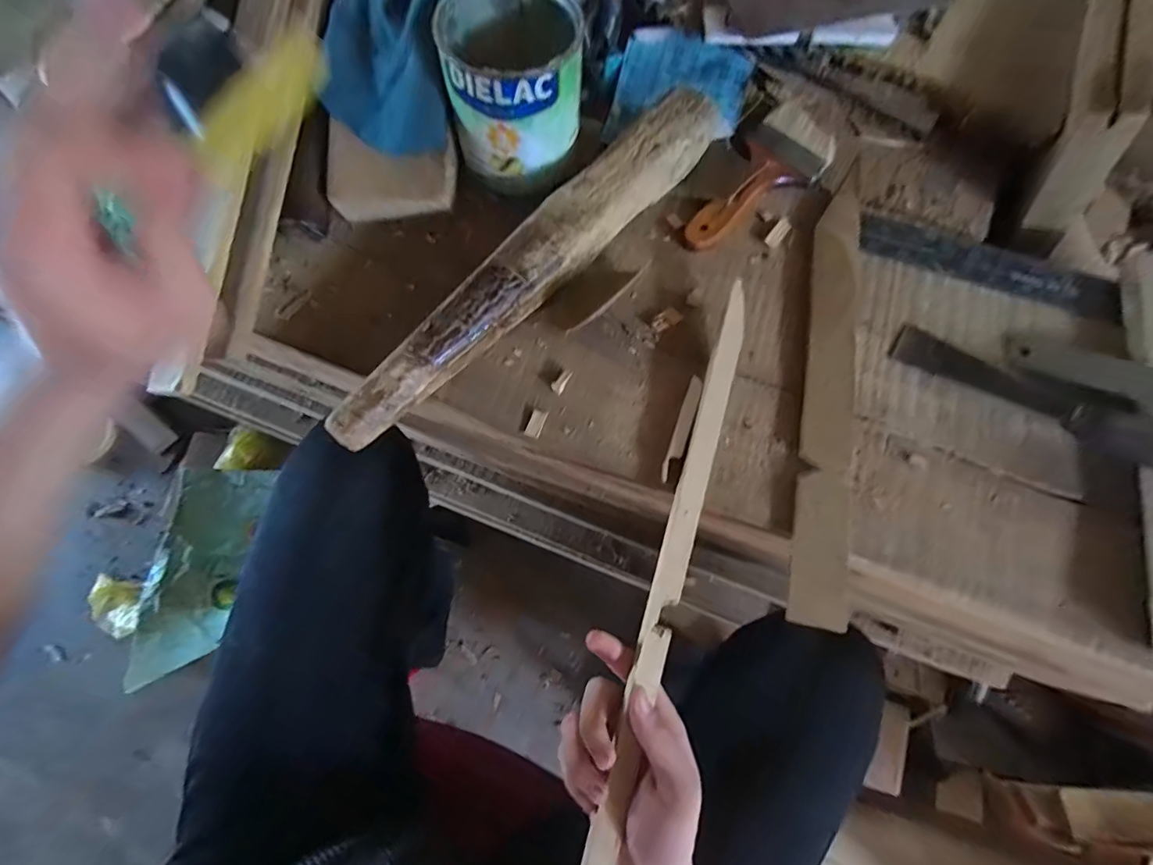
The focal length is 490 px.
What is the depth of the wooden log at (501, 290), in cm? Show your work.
Edges: (332, 439), (711, 102)
Physical span ≈ 38.1 cm
Apparent span = √((711 − 332)² + (439 − 102)²) = 507 px
Depth = focal length × physical span ÷ apparent span = 490 × 38.1 ÷ 507 = 36.8 cm
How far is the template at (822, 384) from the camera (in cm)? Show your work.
Edges: (834, 195), (819, 627)
Physical span ≈ 32.9 cm
Apparent span = √((834 − 819)² + (627 − 195)²) = 432 px
Depth = focal length × physical span ÷ apparent span = 490 × 32.9 ÷ 432 = 37.3 cm
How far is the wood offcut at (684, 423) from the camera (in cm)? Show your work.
Edges: (699, 377), (664, 484)
Physical span ≈ 8.2 cm
Apparent span = √((699 − 664)² + (484 − 377)²) = 113 px
Depth = focal length × physical span ÷ apparent span = 490 × 8.2 ÷ 113 = 35.6 cm
